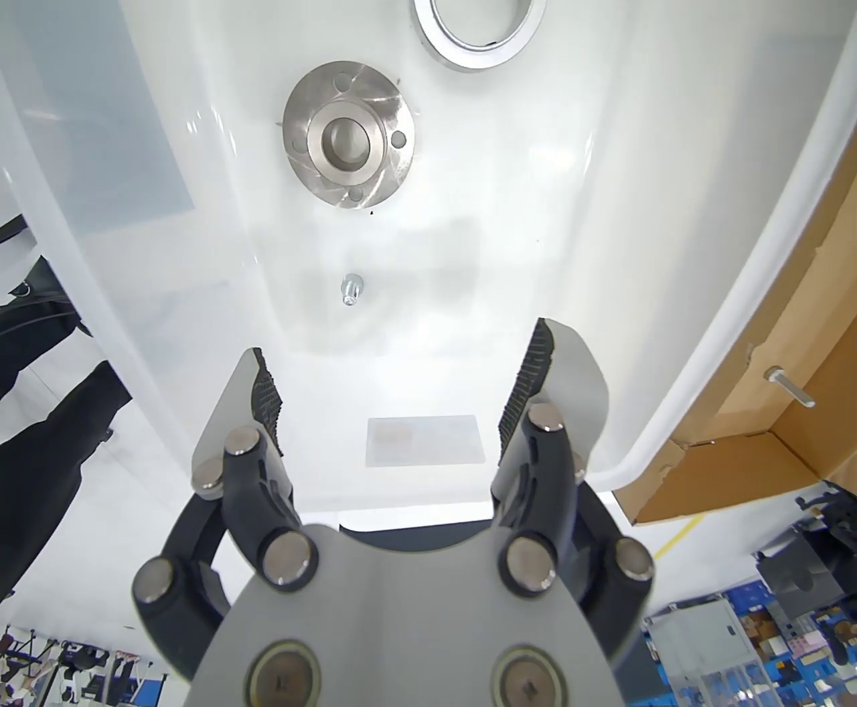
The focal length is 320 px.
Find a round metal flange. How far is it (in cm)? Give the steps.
Location: (304, 128)
Opposite edges: (282, 135), (414, 135)
Size in the image = 414 - 282 = 132 px
True size ≈ 5.5 cm
Distance from the camera = focal length · true size / size in the image = 320 · 5.5 / 132 = 13.3 cm
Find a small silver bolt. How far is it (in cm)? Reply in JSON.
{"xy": [351, 290], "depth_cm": 17.4}
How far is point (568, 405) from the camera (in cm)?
8.5
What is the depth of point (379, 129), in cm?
12.1
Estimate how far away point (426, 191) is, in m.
0.158
